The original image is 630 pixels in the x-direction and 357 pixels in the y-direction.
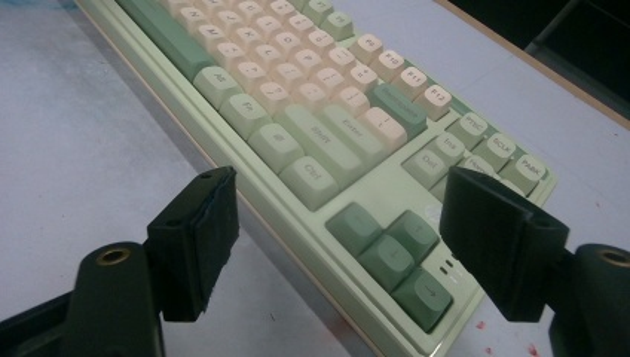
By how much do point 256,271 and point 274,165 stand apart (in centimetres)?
4.7

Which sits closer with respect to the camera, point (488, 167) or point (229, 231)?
point (229, 231)

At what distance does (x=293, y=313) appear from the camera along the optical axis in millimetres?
133

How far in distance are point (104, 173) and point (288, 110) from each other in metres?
0.09

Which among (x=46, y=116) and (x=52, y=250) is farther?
(x=46, y=116)

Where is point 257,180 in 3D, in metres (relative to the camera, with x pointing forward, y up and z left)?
(0.144, -0.001, 0.025)

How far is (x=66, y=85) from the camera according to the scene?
0.555 ft

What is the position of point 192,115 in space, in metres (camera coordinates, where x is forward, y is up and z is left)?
(0.156, 0.030, 0.059)

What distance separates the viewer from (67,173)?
0.14 m

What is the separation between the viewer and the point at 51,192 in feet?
0.44

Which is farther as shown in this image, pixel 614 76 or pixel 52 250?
pixel 614 76

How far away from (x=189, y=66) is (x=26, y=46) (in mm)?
97

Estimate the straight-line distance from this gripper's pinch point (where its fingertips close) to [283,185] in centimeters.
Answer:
3.8

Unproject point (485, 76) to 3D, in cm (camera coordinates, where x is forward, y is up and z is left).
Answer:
(31.8, 10.1, -16.9)

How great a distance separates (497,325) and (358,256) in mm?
85

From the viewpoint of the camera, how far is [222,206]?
0.09m

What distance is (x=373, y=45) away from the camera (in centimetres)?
20.9

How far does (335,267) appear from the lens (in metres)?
0.13

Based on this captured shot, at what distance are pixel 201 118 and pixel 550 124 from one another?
0.31 meters

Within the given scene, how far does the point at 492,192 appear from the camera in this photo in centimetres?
8.0

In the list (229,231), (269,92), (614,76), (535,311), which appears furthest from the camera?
(614,76)

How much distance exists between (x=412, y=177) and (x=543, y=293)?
0.316 feet

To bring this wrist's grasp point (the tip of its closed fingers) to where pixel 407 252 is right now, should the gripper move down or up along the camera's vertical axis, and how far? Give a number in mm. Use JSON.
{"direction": "down", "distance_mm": 23}

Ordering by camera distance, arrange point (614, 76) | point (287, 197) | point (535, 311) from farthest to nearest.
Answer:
point (614, 76) → point (287, 197) → point (535, 311)

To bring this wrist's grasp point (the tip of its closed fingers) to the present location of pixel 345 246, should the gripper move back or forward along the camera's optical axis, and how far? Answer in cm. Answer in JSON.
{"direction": "forward", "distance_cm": 2.0}

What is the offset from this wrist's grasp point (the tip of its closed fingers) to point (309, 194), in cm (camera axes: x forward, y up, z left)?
(2.6, 0.0, 1.1)

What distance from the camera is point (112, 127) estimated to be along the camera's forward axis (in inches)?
6.37
